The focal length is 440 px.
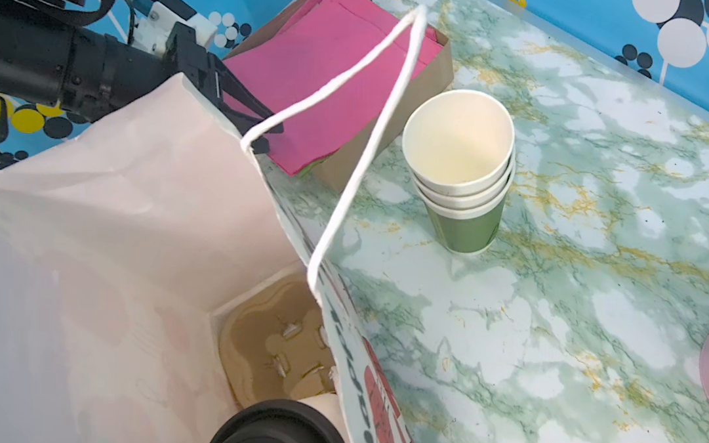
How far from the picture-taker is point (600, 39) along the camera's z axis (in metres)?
0.54

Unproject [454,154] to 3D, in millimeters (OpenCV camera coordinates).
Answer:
(84, -51, 352)

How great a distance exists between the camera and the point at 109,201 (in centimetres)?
27.1

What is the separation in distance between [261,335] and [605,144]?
1.349 ft

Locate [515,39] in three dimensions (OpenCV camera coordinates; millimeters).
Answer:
(218, -226, 562)

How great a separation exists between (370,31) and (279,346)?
0.36 m

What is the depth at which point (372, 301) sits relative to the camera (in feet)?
1.44

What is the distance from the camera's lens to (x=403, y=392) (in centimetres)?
39.1

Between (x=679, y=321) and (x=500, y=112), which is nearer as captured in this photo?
(x=500, y=112)

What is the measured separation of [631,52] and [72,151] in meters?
0.58

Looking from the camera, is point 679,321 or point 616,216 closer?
point 679,321

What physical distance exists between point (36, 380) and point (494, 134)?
0.991 feet

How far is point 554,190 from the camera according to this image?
0.45 metres

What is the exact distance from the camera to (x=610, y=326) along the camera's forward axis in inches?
14.51

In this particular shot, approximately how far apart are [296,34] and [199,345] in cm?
36.8

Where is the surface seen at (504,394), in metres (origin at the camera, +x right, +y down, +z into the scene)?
(0.134, 0.142, 0.367)

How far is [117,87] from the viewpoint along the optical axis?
1.132 feet

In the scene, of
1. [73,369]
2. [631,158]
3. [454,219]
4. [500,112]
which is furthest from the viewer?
[631,158]

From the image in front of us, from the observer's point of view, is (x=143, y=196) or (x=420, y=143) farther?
(x=420, y=143)

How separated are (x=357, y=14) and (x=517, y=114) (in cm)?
23.6

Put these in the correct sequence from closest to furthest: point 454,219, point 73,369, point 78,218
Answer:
1. point 73,369
2. point 78,218
3. point 454,219

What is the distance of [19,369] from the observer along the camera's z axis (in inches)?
8.34

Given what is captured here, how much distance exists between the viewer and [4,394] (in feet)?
0.65
